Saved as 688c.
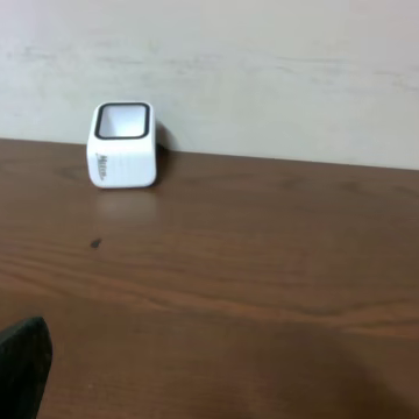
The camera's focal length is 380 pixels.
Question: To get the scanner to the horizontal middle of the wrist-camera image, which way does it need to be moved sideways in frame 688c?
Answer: right

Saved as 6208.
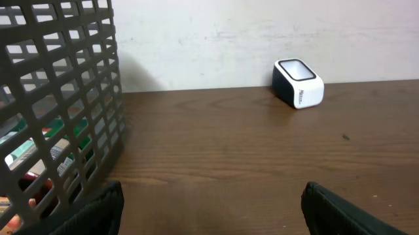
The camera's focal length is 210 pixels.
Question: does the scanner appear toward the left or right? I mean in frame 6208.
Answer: right

